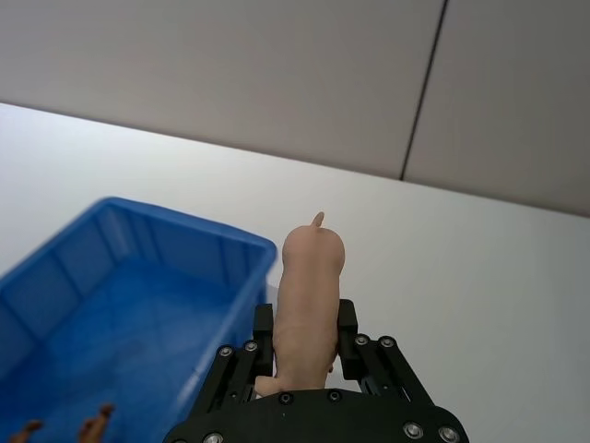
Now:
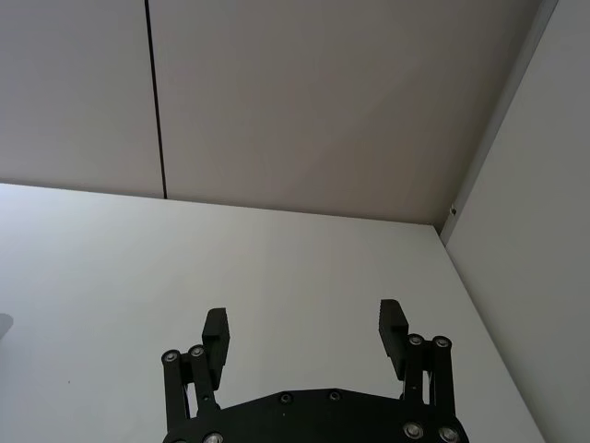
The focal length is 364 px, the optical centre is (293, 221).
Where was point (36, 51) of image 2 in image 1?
[311, 12]
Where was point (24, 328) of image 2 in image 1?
hidden
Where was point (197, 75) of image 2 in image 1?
[495, 36]
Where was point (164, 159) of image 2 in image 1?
[415, 136]
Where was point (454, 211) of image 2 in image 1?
out of view
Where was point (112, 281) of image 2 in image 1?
[373, 271]
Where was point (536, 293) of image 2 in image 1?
out of view
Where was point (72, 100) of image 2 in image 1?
[332, 66]
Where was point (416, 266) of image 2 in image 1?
out of view
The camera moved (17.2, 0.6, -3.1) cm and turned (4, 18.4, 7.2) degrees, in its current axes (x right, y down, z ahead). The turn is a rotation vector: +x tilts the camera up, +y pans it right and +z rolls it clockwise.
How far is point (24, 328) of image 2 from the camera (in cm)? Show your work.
Same point in image 1: hidden, so can't triangulate
Depth by eye: about 34.5 cm
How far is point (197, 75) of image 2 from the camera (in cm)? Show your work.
Same point in image 1: (495, 36)
Lens distortion: small
Corrected for the turn = (495, 36) rotated by (-4, -18.4, -7.2) degrees = (339, 70)
Disparity in x = 339 - 197 = 142 px
Pixels from centre = 339 - 293 = 46 px
Depth = (focal length * move right - pixels from centre * move ahead) / disparity = (364 * 17.2 - 46 * (-3.1)) / 142 = (6260.8 - (-142.6)) / 142 = 6403.4 / 142 = 45.1 cm
